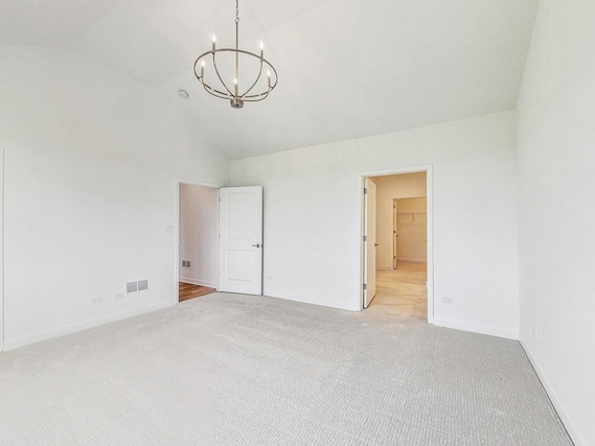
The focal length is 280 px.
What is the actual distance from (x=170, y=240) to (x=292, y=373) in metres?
3.07

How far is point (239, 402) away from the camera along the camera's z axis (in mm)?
2057

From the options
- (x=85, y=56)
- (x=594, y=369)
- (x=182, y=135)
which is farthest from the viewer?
(x=182, y=135)

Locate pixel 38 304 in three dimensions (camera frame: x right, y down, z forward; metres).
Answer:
(-3.00, 0.94, 3.16)

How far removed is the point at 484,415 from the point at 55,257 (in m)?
4.51

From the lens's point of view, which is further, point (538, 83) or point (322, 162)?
point (322, 162)

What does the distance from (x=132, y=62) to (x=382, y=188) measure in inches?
275

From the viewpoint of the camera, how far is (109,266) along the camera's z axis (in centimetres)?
377

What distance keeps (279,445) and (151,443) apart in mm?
779

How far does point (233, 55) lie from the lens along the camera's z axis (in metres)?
3.38

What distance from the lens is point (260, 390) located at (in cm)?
222

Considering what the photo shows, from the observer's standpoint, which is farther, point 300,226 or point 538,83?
point 300,226

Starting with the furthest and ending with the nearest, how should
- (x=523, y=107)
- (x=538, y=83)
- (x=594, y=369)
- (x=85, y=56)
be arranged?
(x=85, y=56) > (x=523, y=107) > (x=538, y=83) > (x=594, y=369)

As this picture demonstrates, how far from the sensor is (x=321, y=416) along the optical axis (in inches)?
75.5

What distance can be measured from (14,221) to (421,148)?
16.4 feet

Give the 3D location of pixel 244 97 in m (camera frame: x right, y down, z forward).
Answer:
(-0.47, -1.11, 2.44)

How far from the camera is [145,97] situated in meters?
4.13

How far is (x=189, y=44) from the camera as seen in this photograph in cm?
320

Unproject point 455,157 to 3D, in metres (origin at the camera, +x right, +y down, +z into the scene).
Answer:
(2.07, -0.86, 3.65)

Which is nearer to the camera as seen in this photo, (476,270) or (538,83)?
(538,83)

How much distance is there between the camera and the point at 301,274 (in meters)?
4.84

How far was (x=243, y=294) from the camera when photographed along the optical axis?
5.28m

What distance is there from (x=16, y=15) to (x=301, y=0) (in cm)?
265
